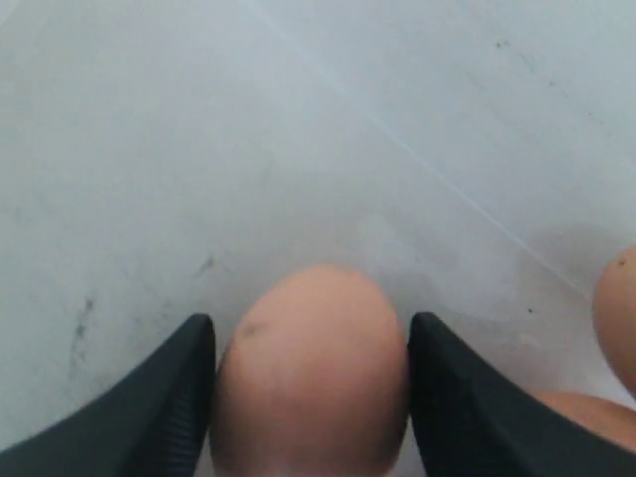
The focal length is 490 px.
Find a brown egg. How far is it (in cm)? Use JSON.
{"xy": [310, 393], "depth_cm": 9.7}
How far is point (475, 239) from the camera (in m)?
0.136
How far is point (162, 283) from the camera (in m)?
0.139
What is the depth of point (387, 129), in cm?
13.7
